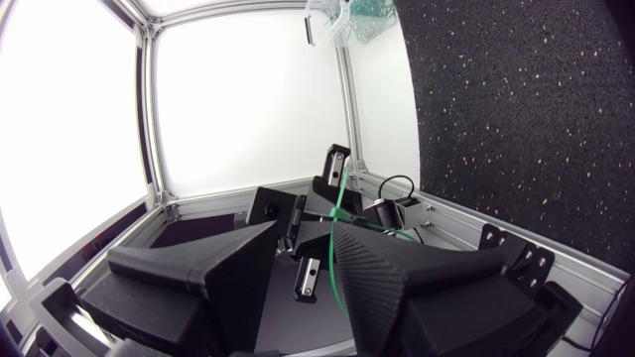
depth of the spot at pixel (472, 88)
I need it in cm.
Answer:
That's 30.3 centimetres.
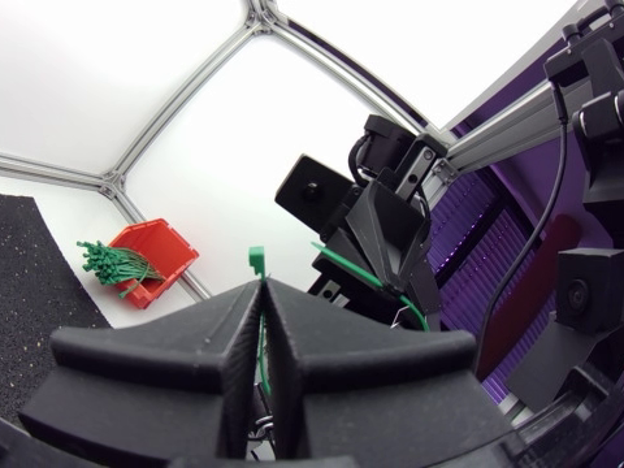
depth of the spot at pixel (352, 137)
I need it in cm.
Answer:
That's 78.6 centimetres.
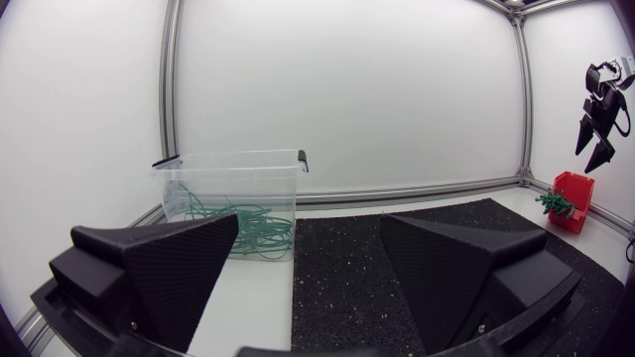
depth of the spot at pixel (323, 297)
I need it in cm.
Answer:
That's 26.4 centimetres.
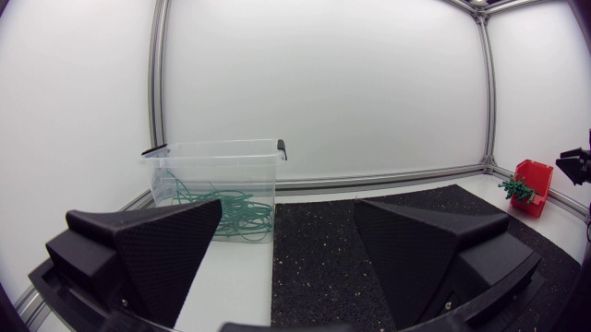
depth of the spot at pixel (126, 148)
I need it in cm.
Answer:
That's 43.2 centimetres.
